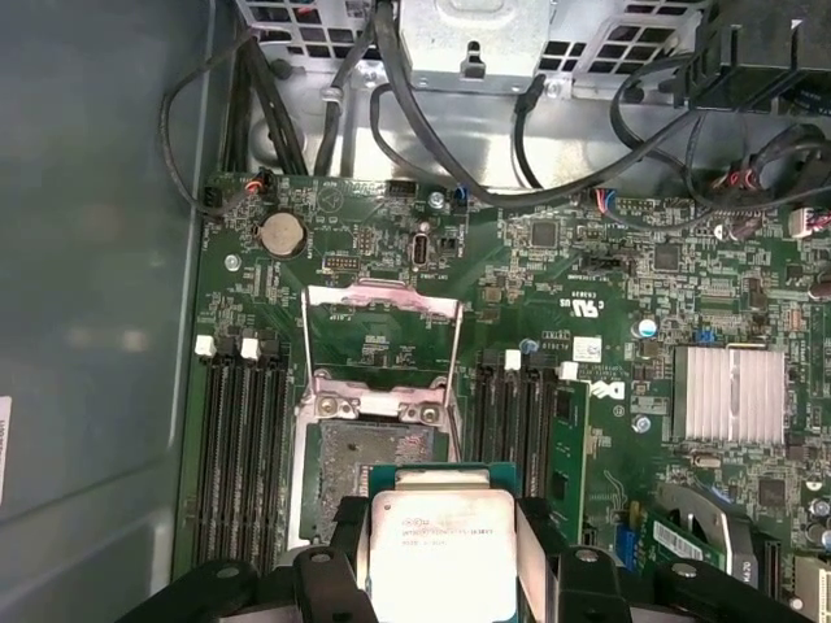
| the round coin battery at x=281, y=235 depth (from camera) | 23.9 cm |
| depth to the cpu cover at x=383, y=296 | 24.1 cm |
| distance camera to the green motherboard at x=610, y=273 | 24.1 cm |
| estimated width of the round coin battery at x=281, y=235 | 2.3 cm |
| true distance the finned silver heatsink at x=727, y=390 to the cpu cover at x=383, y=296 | 15.8 cm |
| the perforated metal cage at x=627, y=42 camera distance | 22.8 cm |
